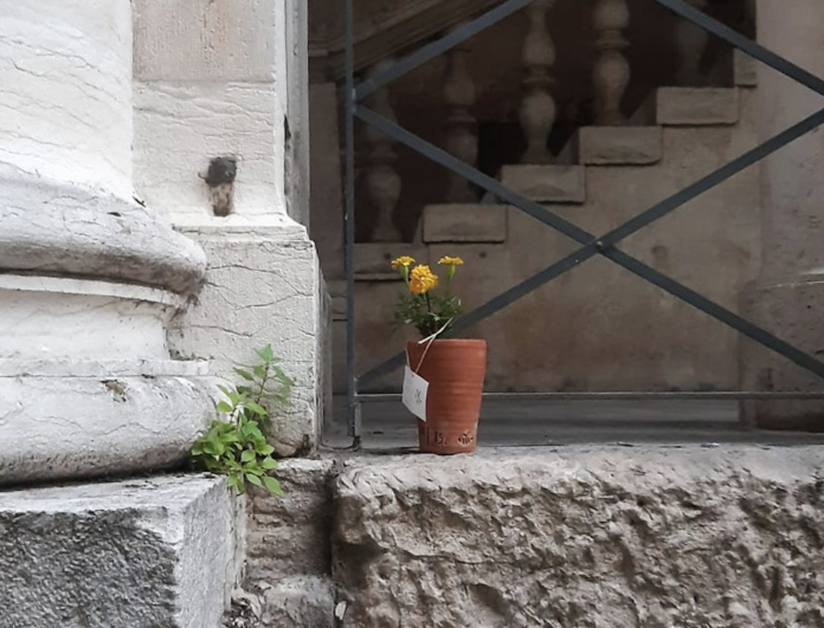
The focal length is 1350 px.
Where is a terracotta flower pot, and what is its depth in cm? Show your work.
Position in the image: (450, 393)
Edge pixels: (449, 453), (451, 340)
Size in pixels = sqrt((451 - 449)^2 + (453 - 340)^2) = 113 px
True size ≈ 15.4 cm
Depth = focal length * true size / size in pixels = 1350 * 15.4 / 113 = 184.0 cm
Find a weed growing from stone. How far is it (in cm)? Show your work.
Position in the image: (245, 427)
Edge pixels: (229, 485), (270, 345)
Size in pixels = sqrt((270 - 229)^2 + (485 - 345)^2) = 146 px
True size ≈ 18.9 cm
Depth = focal length * true size / size in pixels = 1350 * 18.9 / 146 = 174.8 cm
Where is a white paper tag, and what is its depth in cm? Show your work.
Position in the image: (414, 393)
Edge pixels: (407, 366), (422, 420)
Size in pixels = sqrt((422 - 407)^2 + (420 - 366)^2) = 56 px
True size ≈ 7.7 cm
Depth = focal length * true size / size in pixels = 1350 * 7.7 / 56 = 185.6 cm
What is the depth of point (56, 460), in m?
1.542
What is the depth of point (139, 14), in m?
1.834
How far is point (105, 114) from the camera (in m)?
1.730
